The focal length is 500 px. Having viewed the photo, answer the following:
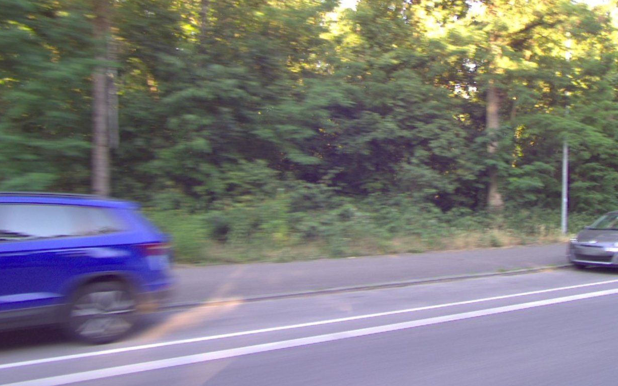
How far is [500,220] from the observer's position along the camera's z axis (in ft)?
59.9

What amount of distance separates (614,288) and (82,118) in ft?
44.0

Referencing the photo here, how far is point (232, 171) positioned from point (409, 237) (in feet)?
18.3

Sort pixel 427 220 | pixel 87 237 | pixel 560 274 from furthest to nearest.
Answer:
pixel 427 220 > pixel 560 274 > pixel 87 237

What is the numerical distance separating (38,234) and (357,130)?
531 inches

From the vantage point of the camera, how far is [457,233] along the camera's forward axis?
15376mm

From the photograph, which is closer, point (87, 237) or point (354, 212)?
point (87, 237)

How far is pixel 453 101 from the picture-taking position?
68.5ft

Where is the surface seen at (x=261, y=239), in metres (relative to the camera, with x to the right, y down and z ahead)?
(-1.22, 1.16, 12.99)

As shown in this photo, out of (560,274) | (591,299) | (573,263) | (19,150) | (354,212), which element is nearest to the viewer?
(591,299)

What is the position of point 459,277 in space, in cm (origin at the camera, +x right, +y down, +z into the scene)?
(304, 165, 982)

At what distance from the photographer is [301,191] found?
15430 mm

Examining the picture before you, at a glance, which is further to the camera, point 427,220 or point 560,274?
point 427,220

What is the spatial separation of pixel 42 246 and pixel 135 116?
8956 millimetres

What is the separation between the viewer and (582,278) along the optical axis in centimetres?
960

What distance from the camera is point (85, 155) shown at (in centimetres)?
1417

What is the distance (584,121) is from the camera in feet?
54.5

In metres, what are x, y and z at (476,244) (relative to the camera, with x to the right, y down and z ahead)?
(5.20, 1.55, 15.09)

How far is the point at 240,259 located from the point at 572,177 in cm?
1672

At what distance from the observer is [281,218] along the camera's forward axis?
43.5ft

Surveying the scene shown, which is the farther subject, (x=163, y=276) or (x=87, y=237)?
(x=163, y=276)

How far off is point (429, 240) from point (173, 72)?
32.1ft

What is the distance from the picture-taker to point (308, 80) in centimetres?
1589
